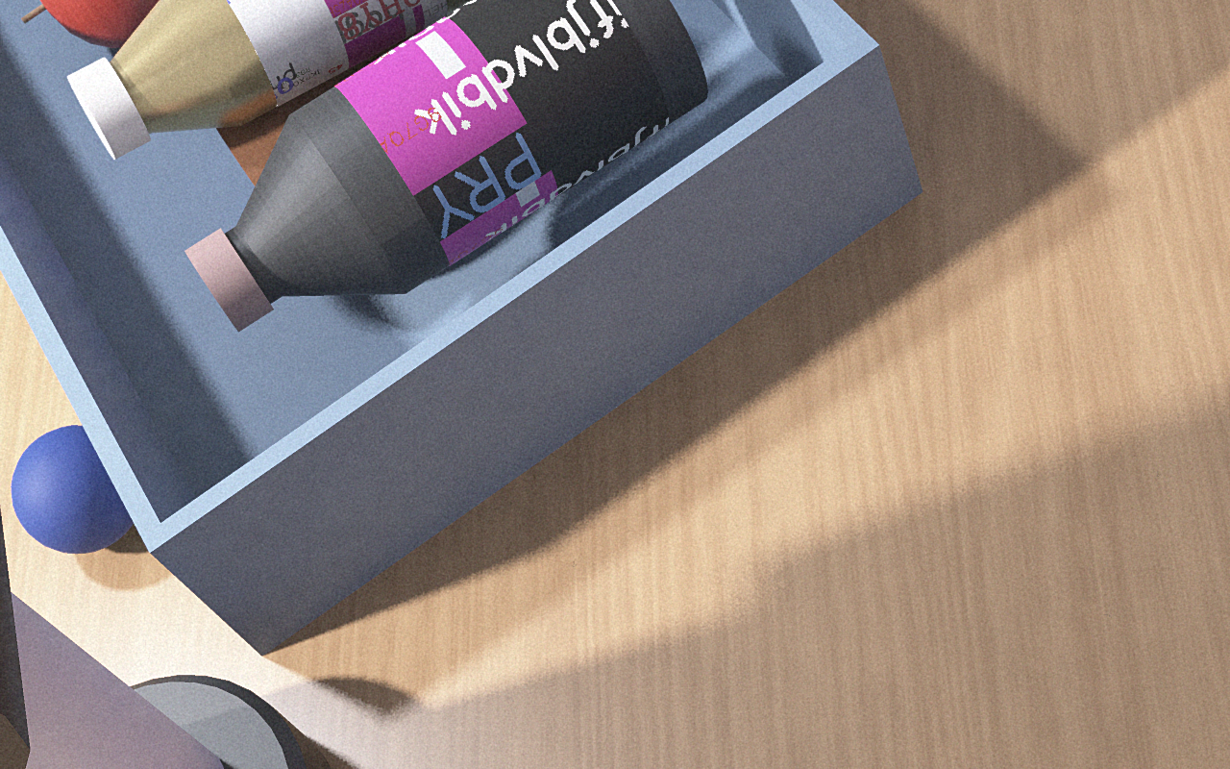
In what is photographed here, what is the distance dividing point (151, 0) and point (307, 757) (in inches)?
12.66

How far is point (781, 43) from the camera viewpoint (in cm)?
68.8

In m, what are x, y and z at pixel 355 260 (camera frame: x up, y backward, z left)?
(0.037, -0.626, 0.079)

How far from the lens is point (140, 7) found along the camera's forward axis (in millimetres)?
780

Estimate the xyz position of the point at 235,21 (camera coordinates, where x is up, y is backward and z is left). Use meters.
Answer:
(0.114, -0.652, 0.119)

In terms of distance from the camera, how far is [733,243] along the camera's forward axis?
64.1cm

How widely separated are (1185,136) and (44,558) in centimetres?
40.2

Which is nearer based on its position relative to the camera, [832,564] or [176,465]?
[832,564]

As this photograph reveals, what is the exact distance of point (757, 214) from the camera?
0.64m

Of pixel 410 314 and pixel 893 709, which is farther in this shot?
pixel 410 314

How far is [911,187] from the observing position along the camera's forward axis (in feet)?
2.19

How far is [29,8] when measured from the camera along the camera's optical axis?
0.85m

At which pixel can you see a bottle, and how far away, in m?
[234,61], 0.653 m

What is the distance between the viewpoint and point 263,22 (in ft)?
2.15

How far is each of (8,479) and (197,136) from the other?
14.9cm

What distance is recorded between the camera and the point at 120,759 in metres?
0.53

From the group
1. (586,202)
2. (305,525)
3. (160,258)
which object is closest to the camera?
(305,525)

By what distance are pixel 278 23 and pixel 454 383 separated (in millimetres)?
134
